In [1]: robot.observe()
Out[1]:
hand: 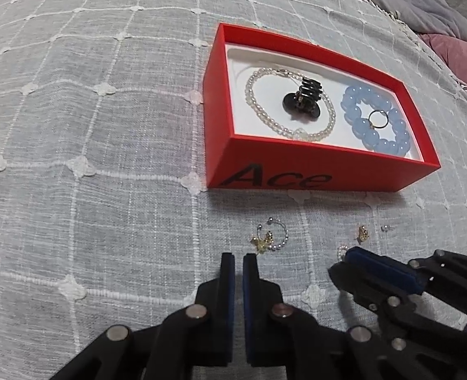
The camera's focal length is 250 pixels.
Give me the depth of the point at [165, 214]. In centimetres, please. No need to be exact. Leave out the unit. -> 14
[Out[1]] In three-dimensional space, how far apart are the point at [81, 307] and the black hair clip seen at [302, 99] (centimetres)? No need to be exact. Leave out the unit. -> 17
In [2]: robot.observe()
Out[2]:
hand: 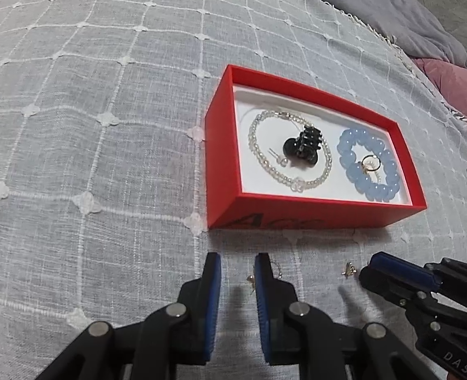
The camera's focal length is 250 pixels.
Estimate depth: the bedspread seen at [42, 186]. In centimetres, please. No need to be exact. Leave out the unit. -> 13
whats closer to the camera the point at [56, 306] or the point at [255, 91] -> point at [56, 306]
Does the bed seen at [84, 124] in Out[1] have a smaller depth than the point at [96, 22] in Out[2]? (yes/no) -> yes
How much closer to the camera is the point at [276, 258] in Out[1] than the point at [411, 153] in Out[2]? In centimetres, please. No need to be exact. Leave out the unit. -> 16
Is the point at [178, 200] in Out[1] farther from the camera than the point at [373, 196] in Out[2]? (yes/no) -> no
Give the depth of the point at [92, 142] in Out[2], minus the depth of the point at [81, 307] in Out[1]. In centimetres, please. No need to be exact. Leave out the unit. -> 5
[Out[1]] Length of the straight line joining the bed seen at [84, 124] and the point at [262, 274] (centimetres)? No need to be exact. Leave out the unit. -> 15
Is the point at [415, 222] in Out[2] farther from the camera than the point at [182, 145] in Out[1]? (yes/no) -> yes
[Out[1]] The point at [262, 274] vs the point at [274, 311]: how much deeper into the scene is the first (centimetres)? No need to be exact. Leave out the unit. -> 7
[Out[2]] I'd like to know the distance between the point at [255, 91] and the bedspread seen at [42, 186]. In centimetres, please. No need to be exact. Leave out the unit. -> 16
